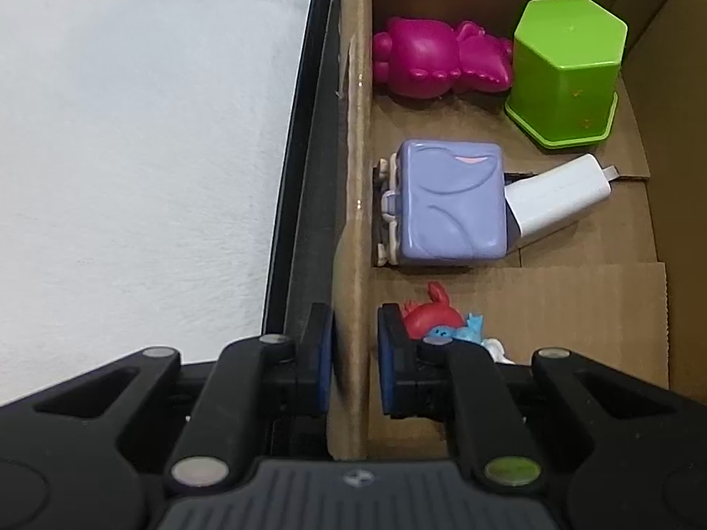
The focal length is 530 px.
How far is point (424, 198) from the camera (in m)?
0.19
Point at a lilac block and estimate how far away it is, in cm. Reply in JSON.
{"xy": [452, 184], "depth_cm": 18.7}
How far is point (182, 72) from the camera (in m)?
0.27
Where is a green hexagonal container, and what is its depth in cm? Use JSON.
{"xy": [567, 41], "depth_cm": 20.2}
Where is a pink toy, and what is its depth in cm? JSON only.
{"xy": [424, 58], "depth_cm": 22.0}
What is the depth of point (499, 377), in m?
0.09
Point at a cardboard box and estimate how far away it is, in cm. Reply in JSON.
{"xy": [683, 281], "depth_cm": 20.3}
